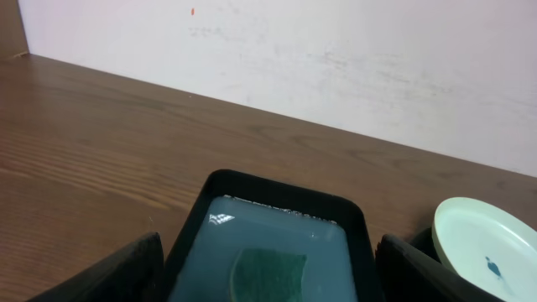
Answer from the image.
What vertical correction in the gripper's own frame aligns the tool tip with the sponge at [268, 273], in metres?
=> 0.15 m down.
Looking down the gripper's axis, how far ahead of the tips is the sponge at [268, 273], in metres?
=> Roughly 0.12 m.
